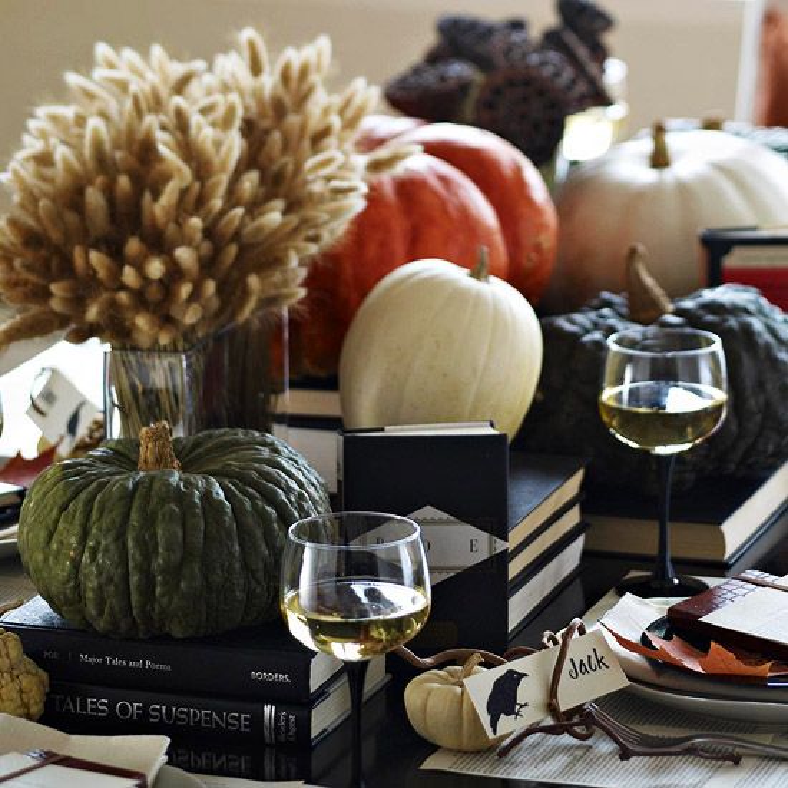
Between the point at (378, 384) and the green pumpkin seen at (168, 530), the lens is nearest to the green pumpkin seen at (168, 530).
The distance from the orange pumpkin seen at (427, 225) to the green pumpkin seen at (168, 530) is 0.7m.
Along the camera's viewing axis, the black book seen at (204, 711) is 1.7m out.
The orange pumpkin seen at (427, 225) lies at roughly 2.3m from the camera.
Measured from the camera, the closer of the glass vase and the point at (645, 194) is the glass vase.
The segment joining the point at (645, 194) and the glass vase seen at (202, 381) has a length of 0.8m.
